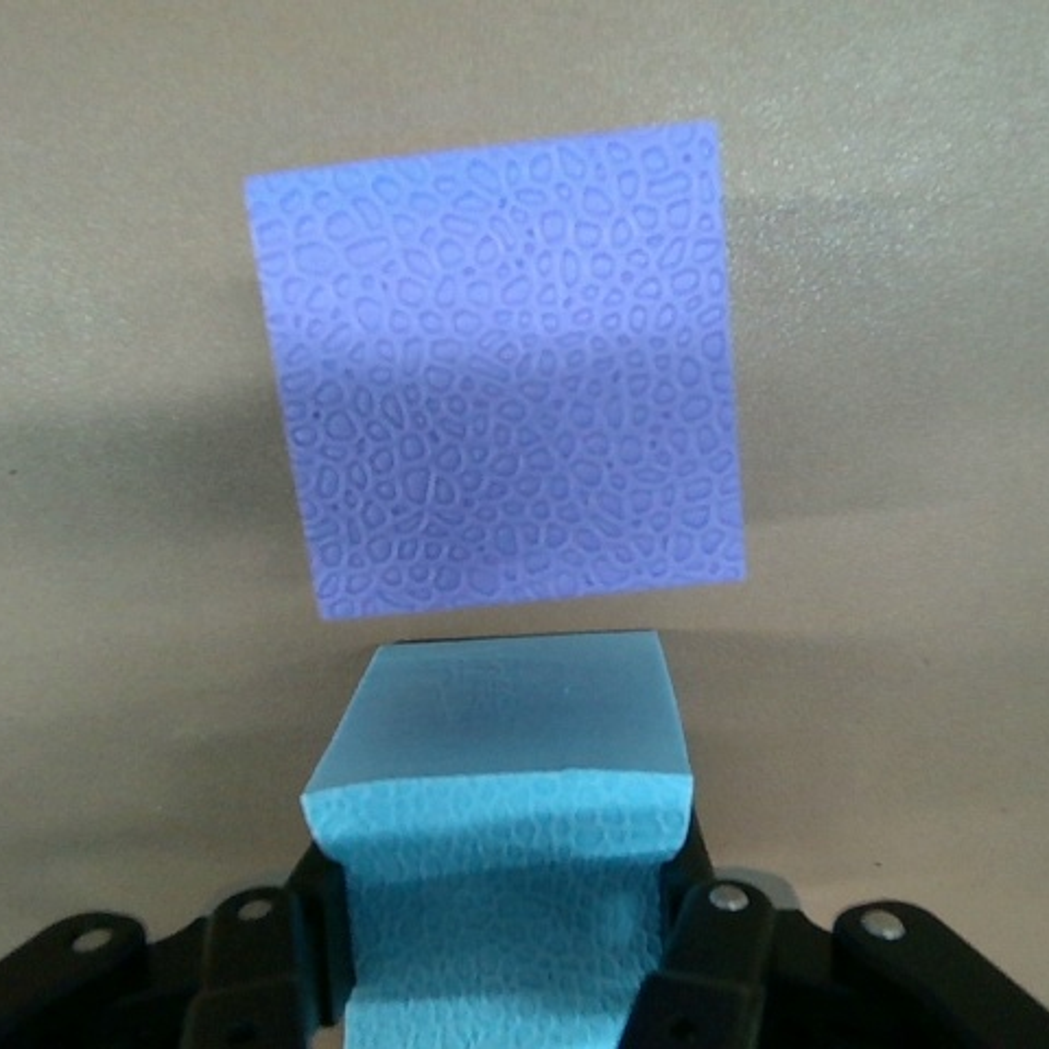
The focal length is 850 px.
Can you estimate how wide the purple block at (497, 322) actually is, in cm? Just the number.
8.8
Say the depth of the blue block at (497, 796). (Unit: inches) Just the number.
5.1
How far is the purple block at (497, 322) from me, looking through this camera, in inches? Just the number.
6.5
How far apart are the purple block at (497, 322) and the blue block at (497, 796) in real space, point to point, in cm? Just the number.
8.9
